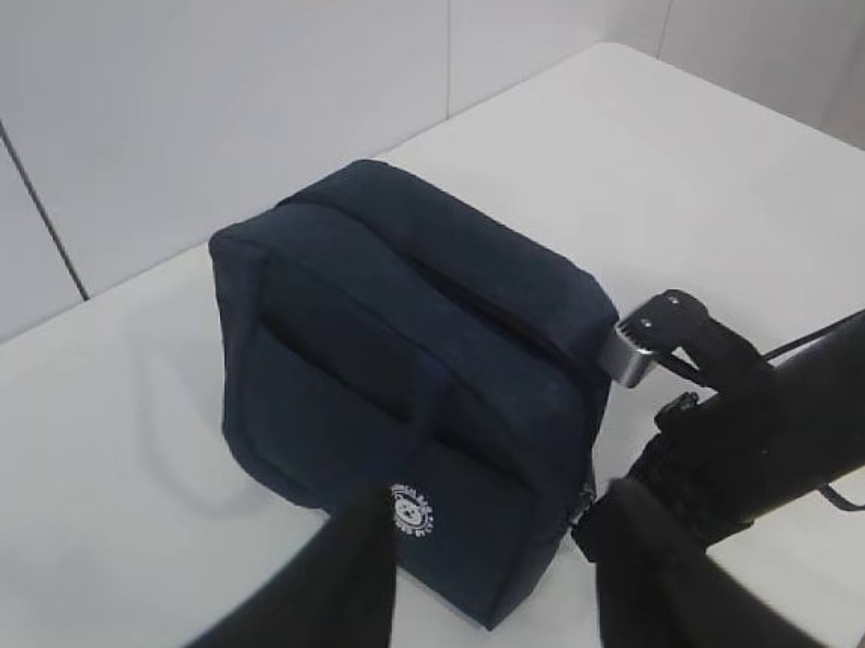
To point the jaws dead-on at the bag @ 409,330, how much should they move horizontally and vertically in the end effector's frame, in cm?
3.7cm left / 3.9cm down
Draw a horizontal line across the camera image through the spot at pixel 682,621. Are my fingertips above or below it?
above
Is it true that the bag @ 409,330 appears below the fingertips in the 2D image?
no
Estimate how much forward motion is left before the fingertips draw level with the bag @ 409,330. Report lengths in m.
0.207m
